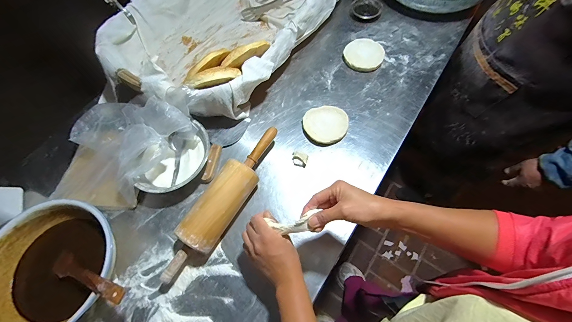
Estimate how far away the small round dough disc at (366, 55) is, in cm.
70.9
